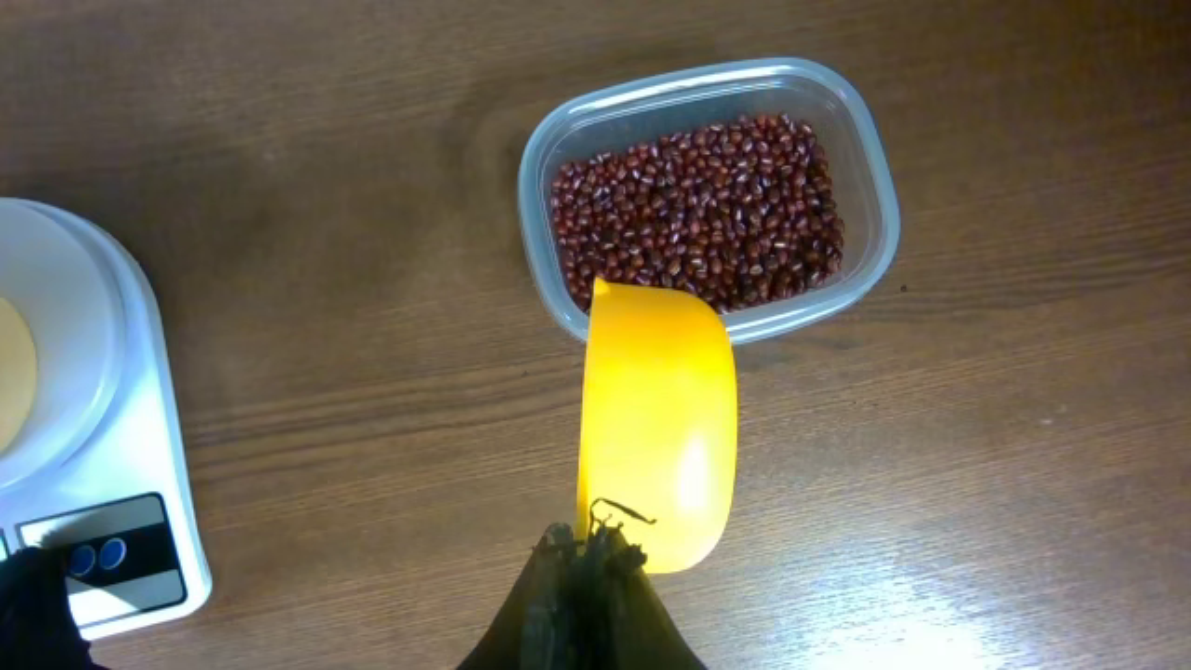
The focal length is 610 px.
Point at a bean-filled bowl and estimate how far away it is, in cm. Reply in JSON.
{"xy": [704, 185], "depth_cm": 29.3}
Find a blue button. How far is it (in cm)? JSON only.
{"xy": [114, 549], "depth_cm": 28.6}
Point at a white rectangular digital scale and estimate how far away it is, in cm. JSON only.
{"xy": [105, 509], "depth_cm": 28.6}
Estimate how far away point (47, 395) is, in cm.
27.4
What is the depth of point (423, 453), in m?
0.32
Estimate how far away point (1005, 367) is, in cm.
33.2
